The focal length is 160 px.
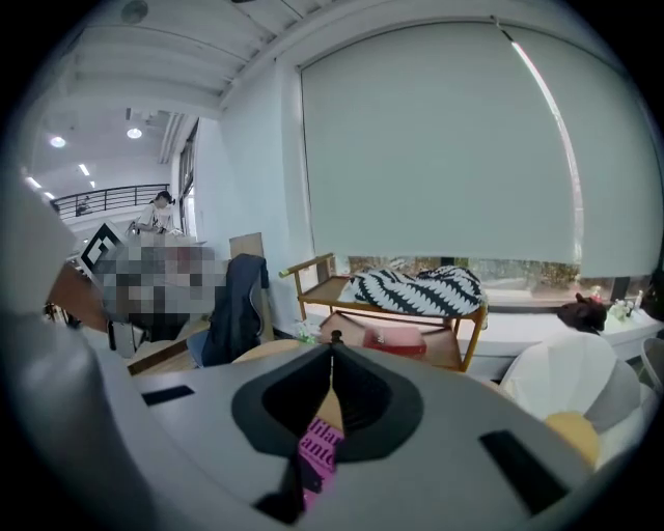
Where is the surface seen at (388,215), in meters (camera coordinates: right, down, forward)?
(0.310, -0.292, 0.848)

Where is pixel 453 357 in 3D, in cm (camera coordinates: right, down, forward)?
(44.1, 33.9, 44.4)

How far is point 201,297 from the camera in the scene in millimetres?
1787

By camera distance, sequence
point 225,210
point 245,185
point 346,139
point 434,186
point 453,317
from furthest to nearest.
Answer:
point 225,210 > point 245,185 > point 346,139 > point 434,186 > point 453,317

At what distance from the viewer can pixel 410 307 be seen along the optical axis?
38.2 centimetres

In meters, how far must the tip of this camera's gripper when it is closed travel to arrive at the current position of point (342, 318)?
0.79

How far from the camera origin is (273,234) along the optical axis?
42.65 inches

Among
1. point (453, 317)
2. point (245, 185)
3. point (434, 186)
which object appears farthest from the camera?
point (245, 185)

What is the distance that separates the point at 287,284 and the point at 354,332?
61.7 cm

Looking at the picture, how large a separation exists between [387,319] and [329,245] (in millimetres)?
627

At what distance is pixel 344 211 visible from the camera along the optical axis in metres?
0.98

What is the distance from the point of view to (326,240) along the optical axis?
1103mm

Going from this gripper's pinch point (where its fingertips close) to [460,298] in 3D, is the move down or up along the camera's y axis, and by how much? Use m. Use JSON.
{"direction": "down", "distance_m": 0.033}

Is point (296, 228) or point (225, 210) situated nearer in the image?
point (296, 228)

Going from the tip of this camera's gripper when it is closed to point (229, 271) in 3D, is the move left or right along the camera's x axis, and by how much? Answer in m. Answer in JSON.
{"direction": "left", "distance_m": 0.634}

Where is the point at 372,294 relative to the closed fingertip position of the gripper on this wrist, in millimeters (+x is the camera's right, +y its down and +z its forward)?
(122, 32, 352)

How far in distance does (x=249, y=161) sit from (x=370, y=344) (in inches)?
61.33

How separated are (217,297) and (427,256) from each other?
1.26 metres

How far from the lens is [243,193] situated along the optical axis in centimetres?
119.3

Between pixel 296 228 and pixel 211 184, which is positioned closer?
pixel 296 228

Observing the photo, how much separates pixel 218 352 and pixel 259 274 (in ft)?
1.48

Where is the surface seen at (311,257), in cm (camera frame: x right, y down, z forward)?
(-17.6, -6.3, 118.2)

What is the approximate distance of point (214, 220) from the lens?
1.64 m

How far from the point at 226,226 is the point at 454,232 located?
1979 millimetres

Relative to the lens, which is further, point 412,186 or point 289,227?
point 289,227

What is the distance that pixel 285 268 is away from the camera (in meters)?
1.09

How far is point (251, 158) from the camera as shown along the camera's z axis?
105.4cm
